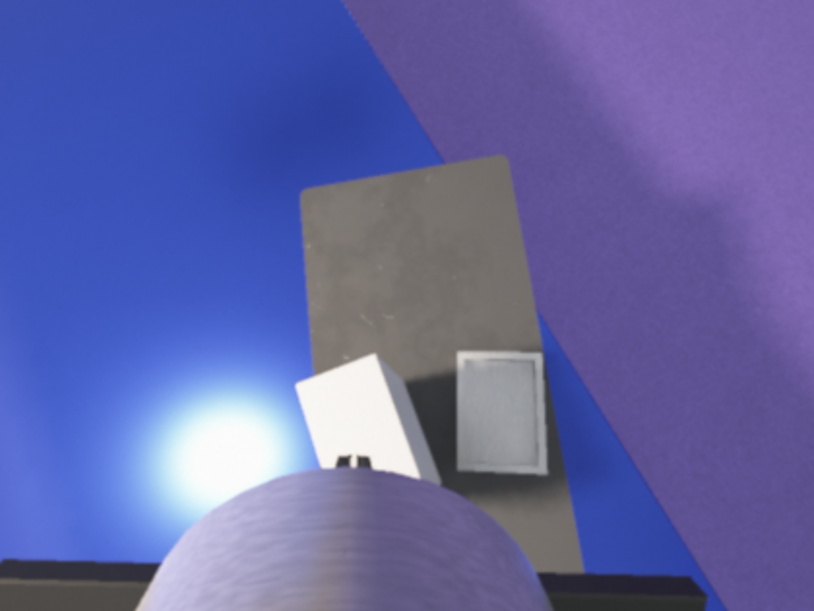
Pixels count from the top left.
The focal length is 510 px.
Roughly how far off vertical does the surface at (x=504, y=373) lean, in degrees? approx. 90°
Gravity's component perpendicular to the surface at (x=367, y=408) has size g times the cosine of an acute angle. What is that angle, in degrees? approx. 0°
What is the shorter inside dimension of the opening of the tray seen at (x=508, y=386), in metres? approx. 0.07 m
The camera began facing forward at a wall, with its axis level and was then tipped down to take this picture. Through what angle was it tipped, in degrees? approx. 75°
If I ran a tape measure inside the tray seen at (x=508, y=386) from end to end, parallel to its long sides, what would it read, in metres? approx. 0.10 m
